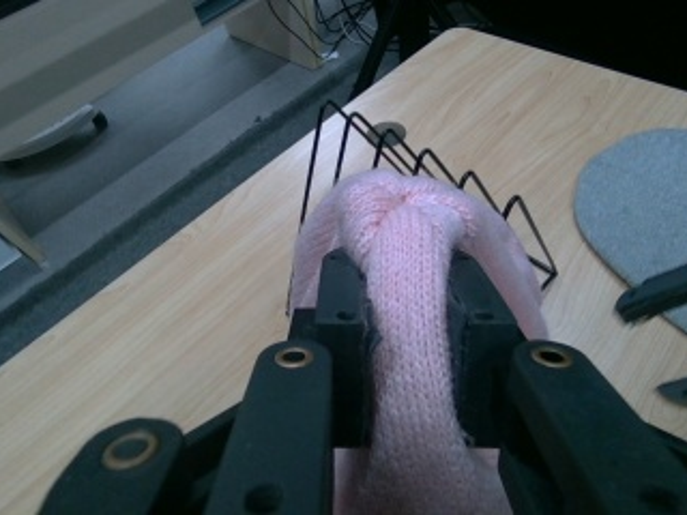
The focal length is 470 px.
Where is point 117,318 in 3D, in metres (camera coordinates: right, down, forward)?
(-0.227, 0.061, 0.467)

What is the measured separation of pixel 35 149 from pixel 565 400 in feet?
6.349

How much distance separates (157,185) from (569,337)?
1.393 m

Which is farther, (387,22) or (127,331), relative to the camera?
(387,22)

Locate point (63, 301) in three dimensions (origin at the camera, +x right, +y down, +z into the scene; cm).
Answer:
(-76.9, 12.1, 128.0)

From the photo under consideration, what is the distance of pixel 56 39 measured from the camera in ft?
3.745

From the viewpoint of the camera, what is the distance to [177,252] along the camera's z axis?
20.02 inches

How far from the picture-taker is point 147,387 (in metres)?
0.416

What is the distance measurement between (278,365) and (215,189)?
1.435 meters

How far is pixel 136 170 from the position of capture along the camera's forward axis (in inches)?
61.24

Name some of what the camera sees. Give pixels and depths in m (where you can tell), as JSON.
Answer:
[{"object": "pink knit hat", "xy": [413, 282], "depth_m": 0.092}, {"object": "grey felt mat", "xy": [677, 204], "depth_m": 0.430}, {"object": "black wire rack", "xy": [430, 174]}]

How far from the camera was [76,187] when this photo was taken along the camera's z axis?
1.560m

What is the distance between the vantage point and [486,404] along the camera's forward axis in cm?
8.3

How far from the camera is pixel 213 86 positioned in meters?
1.782

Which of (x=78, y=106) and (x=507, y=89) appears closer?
(x=507, y=89)

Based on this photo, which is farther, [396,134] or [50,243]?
[50,243]

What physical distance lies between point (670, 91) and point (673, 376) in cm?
36.0

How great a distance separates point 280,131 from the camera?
155.4 cm
